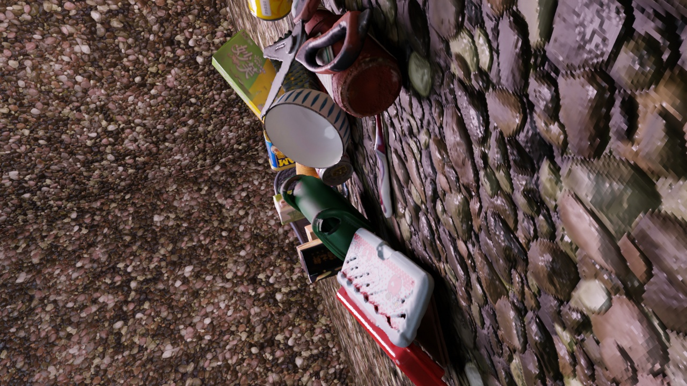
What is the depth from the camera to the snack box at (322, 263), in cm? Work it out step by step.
Opposite edges: (313, 240), (326, 278)
Real size across the view ~ 6.5 cm
Size in pixels = sqrt((326 - 313)**2 + (278 - 240)**2) = 40 px
Focal length ~ 490 px
Depth = focal length * real size / size in pixels = 490 * 6.5 / 40 = 79.6 cm
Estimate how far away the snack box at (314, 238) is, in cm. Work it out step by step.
Opposite edges: (304, 227), (338, 269)
Real size across the view ~ 11.2 cm
Size in pixels = sqrt((338 - 304)**2 + (269 - 227)**2) = 54 px
Depth = focal length * real size / size in pixels = 490 * 11.2 / 54 = 101.6 cm
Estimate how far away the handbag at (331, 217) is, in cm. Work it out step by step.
Opposite edges: (285, 179), (351, 242)
Real size across the view ~ 13.2 cm
Size in pixels = sqrt((351 - 285)**2 + (242 - 179)**2) = 91 px
Depth = focal length * real size / size in pixels = 490 * 13.2 / 91 = 71.1 cm
